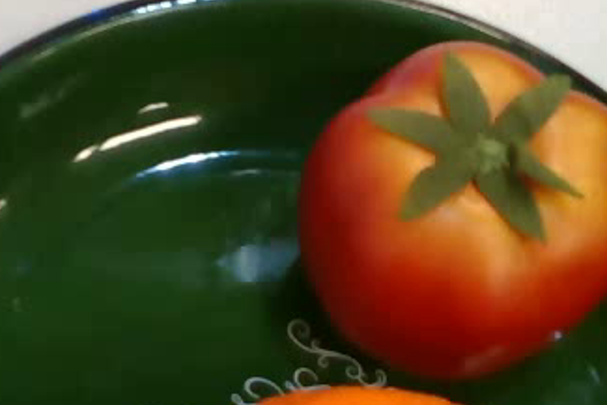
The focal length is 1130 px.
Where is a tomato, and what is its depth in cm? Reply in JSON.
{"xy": [465, 208], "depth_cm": 23.2}
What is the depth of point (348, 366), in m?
0.283
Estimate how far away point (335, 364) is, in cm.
28.3
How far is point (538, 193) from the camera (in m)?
0.233
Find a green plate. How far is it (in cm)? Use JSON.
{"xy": [21, 377], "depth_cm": 28.0}
